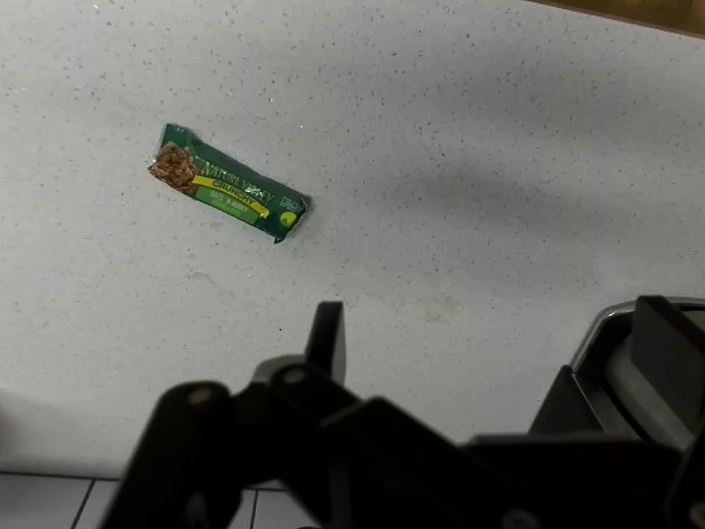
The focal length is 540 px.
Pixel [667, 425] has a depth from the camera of fifty centimetres.
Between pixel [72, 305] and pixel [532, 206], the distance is forty-six centimetres.
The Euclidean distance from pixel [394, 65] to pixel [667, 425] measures forty-two centimetres.
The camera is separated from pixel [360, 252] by fifty-one centimetres.
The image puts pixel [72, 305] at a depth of fifty-five centimetres.
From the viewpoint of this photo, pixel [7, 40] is forty-one centimetres away.
